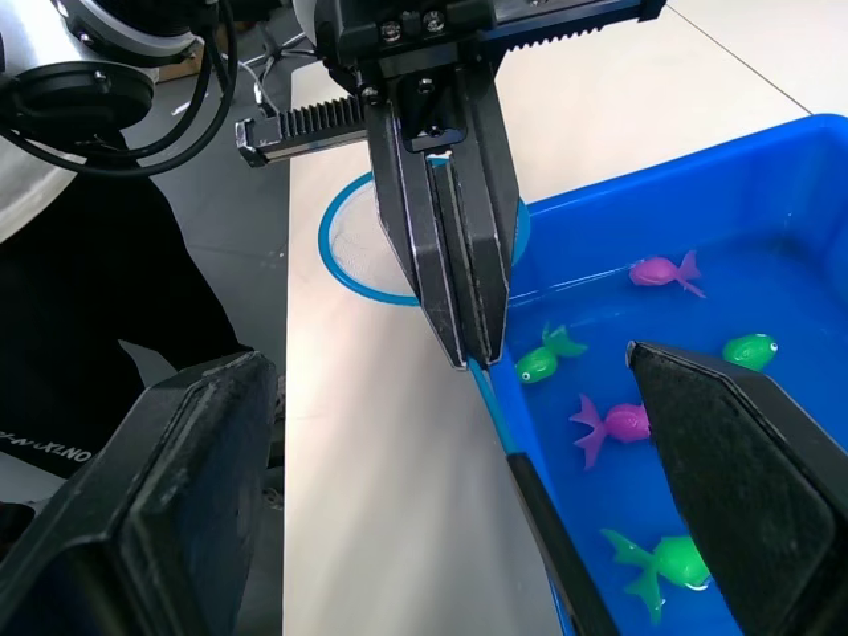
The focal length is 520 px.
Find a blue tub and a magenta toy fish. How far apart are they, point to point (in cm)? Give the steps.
Blue tub: at (758, 202), depth ≈ 28.0 cm
Magenta toy fish: at (657, 270), depth ≈ 28.1 cm
Gap in the image plane ≈ 6.7 cm
Depth gap = 28.1 − 28.0 = 0.1 cm
Total distance = √(gap in the image plane² + depth gap²) = √(6.7² + 0.1²) = 6.7 cm
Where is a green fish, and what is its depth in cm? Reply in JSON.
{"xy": [537, 365], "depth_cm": 26.7}
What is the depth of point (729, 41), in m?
0.444
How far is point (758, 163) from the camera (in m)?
0.269
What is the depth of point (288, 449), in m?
0.311
